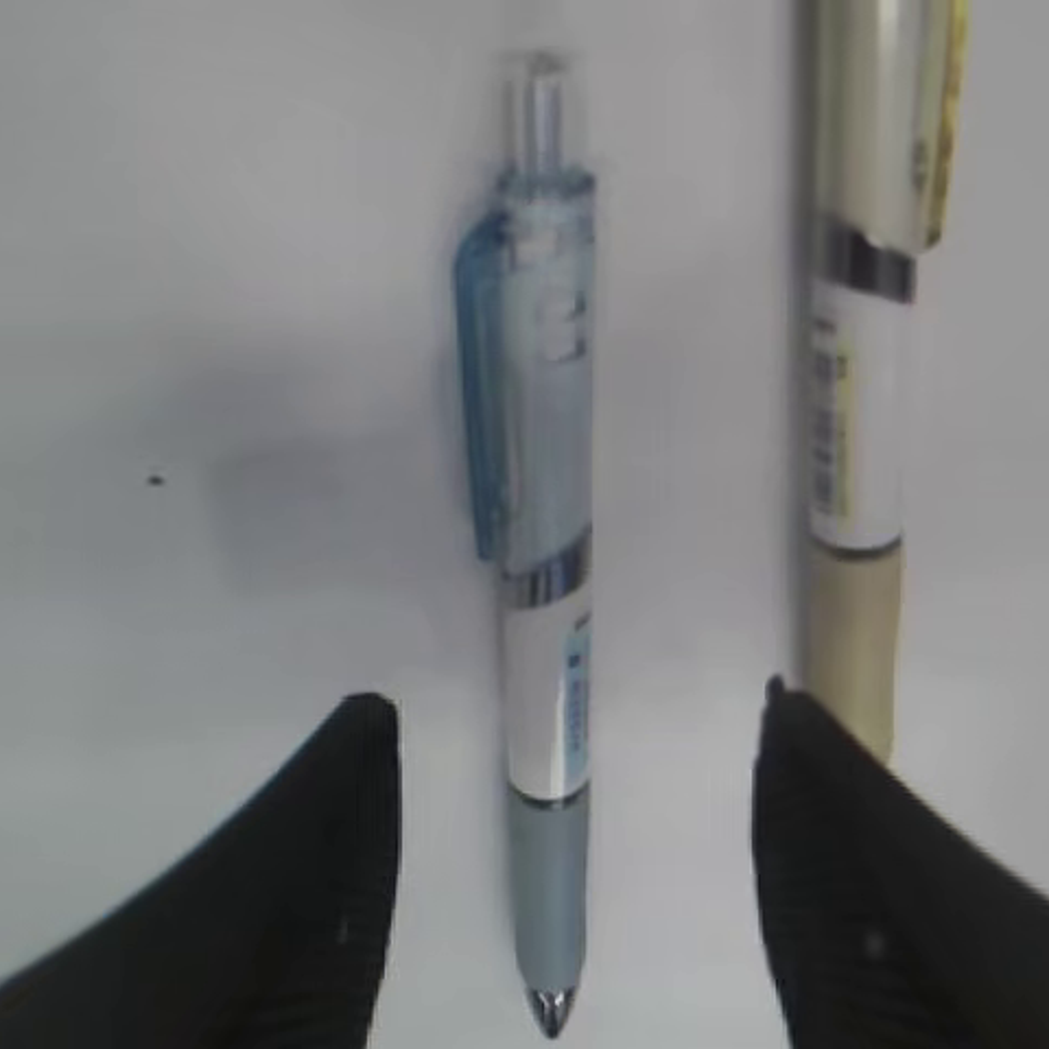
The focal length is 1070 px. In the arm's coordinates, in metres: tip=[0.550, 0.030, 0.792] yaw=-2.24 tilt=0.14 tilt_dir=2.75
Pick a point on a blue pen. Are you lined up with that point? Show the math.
Blue pen: at (547, 658)
Spot straight below the gripper: (570, 653)
Error right in the image ≈ -0.003 m
Error up in the image ≈ -0.001 m
Image right, in the arm's axes = (cos(yaw), sin(yaw)) = (cos(-2.24), sin(-2.24)) = (-0.620, -0.784)
Image up, in the arm's axes = (-sin(yaw), cos(yaw)) = (0.784, -0.620)
Move = error right × image right + error up × image up = -0.003 × (-0.620, -0.784) + (-0.001) × (0.784, -0.620) = (0.001, 0.003) m
Target = tip + move = (0.550, 0.030) + (0.001, 0.003) = (0.551, 0.033) m
Length of the move = √(0.001² + 0.003²) = 0.003 m
Lined up (within 0.02 m)? 0.003 < 0.02, so yes
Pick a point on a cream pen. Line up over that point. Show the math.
Cream pen: at (853, 438)
Spot straight below the gripper: (570, 653)
Error right in the image ≈ 0.033 m
Error up in the image ≈ 0.030 m
Image right, in the arm's axes = (cos(yaw), sin(yaw)) = (cos(-2.24), sin(-2.24)) = (-0.620, -0.784)
Image up, in the arm's axes = (-sin(yaw), cos(yaw)) = (0.784, -0.620)
Move = error right × image right + error up × image up = 0.033 × (-0.620, -0.784) + 0.030 × (0.784, -0.620) = (0.003, -0.044) m
Target = tip + move = (0.550, 0.030) + (0.003, -0.044) = (0.553, -0.014) m
Length of the move = √(0.003² + (-0.044)²) = 0.044 m
Lined up to begin with (within 0.02 m)? 0.044 ≥ 0.02, so no
